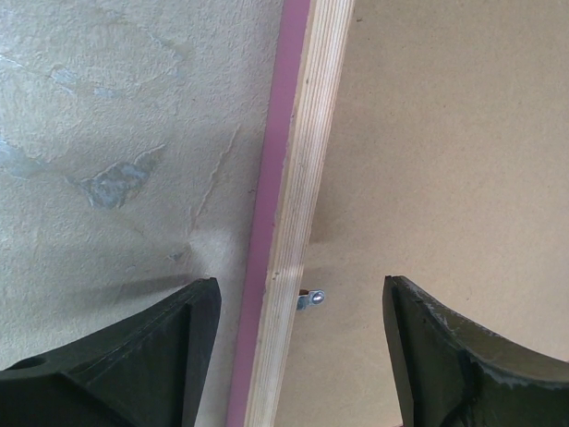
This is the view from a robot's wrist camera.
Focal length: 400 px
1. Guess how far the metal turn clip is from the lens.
18.1 cm
